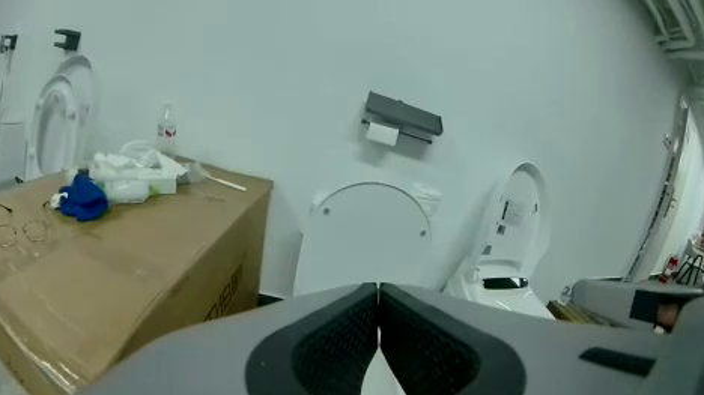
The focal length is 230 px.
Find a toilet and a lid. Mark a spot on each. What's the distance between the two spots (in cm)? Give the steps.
Toilet: at (494, 277), depth ≈ 83.4 cm
Lid: at (369, 233), depth ≈ 60.3 cm
Offset across the image ≈ 58.2 cm
Depth offset = 83.4 - 60.3 = 23.1 cm
Straight-line distance = √(offset across the image² + depth offset²) = √(58.2² + 23.1²) = 62.6 cm
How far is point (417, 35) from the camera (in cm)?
76.5
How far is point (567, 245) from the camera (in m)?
1.146
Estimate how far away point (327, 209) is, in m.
0.581
